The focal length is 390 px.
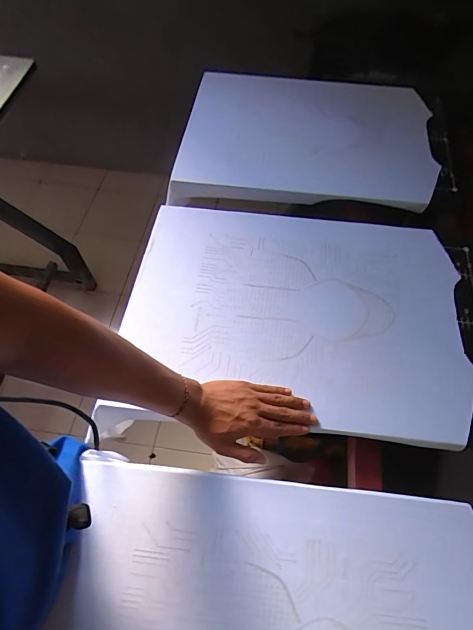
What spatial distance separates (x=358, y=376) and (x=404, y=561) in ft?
0.81

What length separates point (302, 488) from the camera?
0.48m

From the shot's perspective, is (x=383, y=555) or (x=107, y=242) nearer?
(x=383, y=555)

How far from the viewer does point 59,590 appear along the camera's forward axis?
1.389 feet

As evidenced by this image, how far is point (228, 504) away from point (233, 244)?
44.2 cm

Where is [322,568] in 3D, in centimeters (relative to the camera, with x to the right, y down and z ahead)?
(10.3, 30.1, 43.6)

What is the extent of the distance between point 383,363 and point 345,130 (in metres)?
0.58

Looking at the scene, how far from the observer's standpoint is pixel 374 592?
0.42 m

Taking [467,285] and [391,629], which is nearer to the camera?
[391,629]

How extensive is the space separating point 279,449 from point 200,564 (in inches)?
26.43

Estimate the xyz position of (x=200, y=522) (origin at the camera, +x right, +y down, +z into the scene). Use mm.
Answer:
(-43, 259, 470)

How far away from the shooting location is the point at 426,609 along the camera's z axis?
1.344 ft

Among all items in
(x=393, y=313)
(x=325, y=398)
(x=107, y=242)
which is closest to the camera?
(x=325, y=398)

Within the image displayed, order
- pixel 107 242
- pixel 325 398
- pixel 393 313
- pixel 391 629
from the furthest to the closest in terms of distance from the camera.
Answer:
pixel 107 242 → pixel 393 313 → pixel 325 398 → pixel 391 629

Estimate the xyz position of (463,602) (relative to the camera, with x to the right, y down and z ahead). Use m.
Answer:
(0.261, 0.331, 0.410)

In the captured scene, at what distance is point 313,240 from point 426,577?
54.3cm

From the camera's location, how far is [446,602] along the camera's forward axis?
41.2 cm

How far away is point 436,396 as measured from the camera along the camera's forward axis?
0.56 meters

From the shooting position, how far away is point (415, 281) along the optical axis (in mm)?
661

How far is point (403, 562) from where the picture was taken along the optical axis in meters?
0.43

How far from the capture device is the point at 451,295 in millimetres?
636

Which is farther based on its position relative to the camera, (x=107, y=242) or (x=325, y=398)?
(x=107, y=242)

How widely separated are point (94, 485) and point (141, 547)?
0.10 meters
